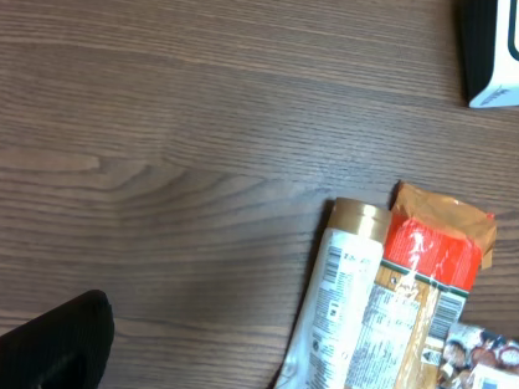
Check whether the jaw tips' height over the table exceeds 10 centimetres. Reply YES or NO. YES
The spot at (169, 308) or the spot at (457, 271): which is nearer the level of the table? spot at (169, 308)
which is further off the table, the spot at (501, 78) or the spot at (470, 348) spot at (501, 78)
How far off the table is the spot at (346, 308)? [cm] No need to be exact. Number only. 4
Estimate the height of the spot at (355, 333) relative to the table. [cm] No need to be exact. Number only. 4
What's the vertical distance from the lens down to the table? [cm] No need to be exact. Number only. 34
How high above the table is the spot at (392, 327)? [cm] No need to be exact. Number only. 4
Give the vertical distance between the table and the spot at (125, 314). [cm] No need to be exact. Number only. 0
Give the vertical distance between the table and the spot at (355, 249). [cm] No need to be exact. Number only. 4
